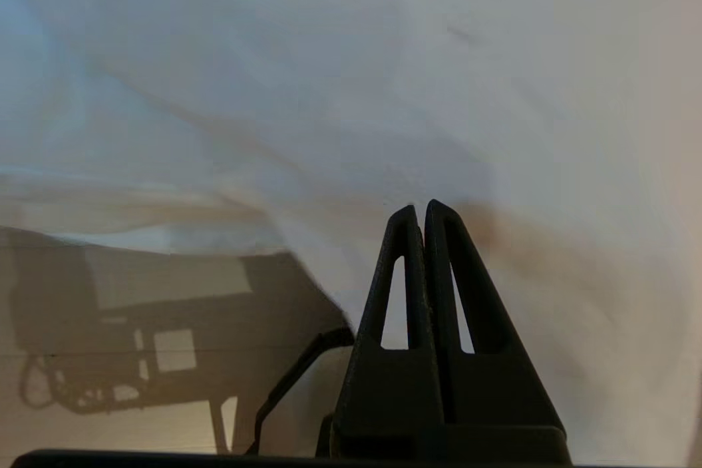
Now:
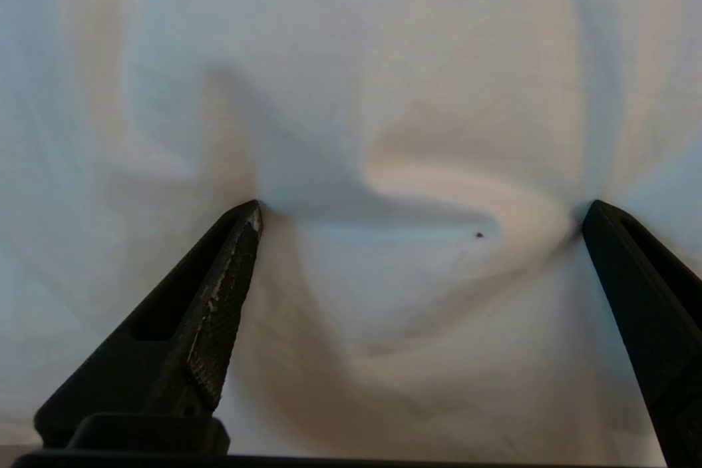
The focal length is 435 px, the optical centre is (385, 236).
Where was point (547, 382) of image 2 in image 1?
[491, 174]
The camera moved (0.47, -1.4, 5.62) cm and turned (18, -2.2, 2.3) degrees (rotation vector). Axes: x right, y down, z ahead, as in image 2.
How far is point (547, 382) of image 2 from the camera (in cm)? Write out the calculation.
Match in image 1: (491, 174)
Lens distortion: small
Corrected for the turn = (491, 174) rotated by (-18, 2.2, -2.3) degrees = (510, 307)
Parallax in y = 307 - 382 = -75 px
Pixels from centre = 307 - 236 = 71 px
Depth = (focal length · move down - pixels from centre · move ahead) / parallax = (435 · (-1.4) - 71 · 5.62) / (-75) = (-609 - 399.02) / (-75) = -1008.02 / (-75) = 13.4 cm
